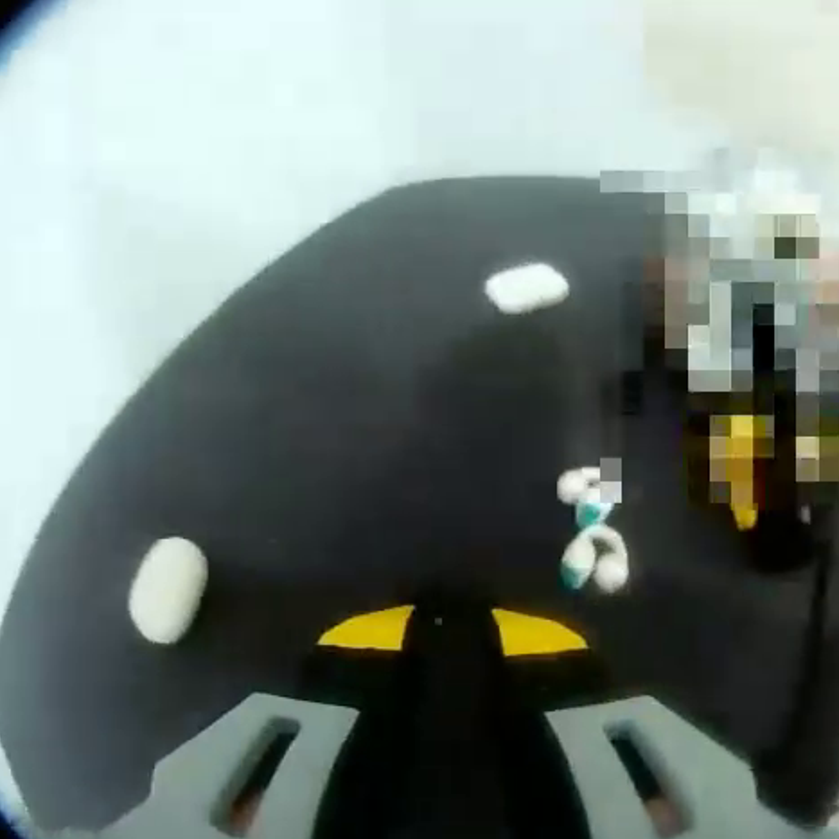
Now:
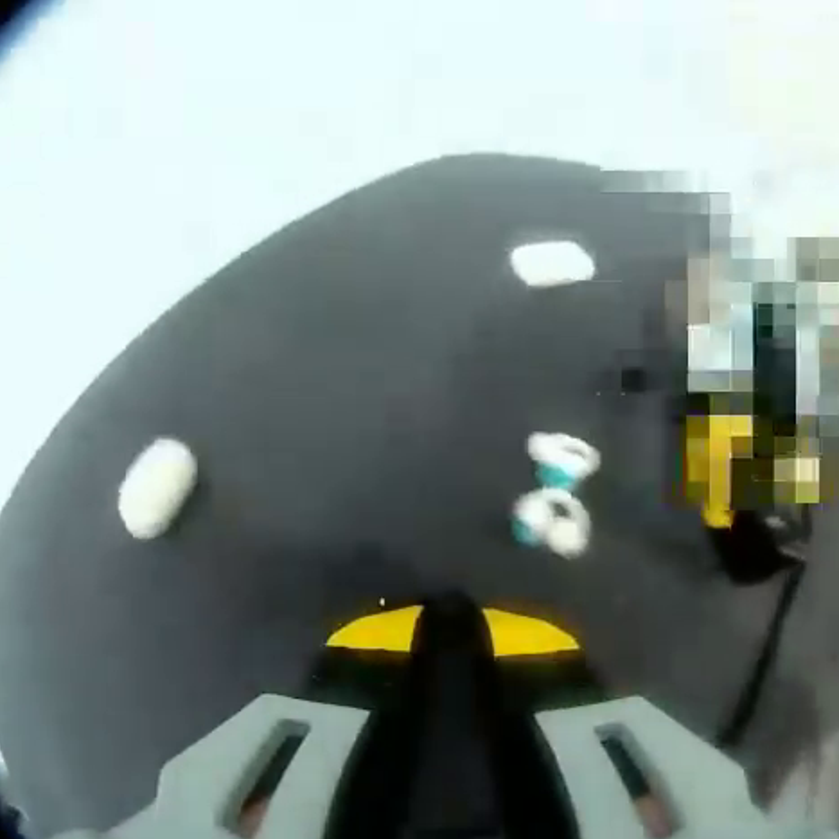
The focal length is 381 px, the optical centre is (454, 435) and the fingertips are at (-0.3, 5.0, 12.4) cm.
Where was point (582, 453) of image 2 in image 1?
[604, 482]
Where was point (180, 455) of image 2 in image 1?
[190, 550]
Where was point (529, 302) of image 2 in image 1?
[507, 331]
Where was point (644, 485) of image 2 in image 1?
[669, 500]
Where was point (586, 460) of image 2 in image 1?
[605, 488]
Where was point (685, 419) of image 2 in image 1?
[691, 424]
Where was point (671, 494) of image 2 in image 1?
[695, 504]
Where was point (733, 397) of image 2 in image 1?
[736, 397]
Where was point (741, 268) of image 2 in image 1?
[718, 268]
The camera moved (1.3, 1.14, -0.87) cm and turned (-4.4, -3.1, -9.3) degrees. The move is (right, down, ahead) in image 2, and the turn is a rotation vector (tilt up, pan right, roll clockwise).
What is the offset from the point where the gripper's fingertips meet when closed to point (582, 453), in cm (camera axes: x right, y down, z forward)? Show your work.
Same point in image 1: (604, 482)
Lens distortion: small
Without the rotation = (604, 482) rotated by (4.4, 3.1, 9.3) degrees = (619, 479)
Disparity in x = 619 - 582 = 37 px
Pixels from centre = 619 - 454 = 165 px
Depth = (focal length · move right - pixels from centre · move ahead) / disparity = (381 · 1.3 - 165 · (-0.87)) / 37 = (495.3 - (-143.55)) / 37 = 638.85 / 37 = 17.3 cm
Right of the camera ≈ 6.1 cm
Down from the camera ≈ 0.9 cm
From the fingertips = (right, down, depth) - fingertips = (6.1, 0.9, 17.3) - (-0.3, 5.0, 12.4) = (6.4, -4.1, 4.9) cm
Between the fingers? no
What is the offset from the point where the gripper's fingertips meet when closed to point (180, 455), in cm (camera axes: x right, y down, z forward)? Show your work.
Same point in image 1: (190, 550)
Lens distortion: too large to triangulate
Depth by eye ≈ 18.0 cm
Right of the camera ≈ -16.0 cm
Down from the camera ≈ 1.2 cm
From the fingertips = (right, down, depth) - fingertips = (-16.0, 1.2, 18.0) - (-0.3, 5.0, 12.4) = (-15.7, -3.8, 5.6) cm
Between the fingers? no
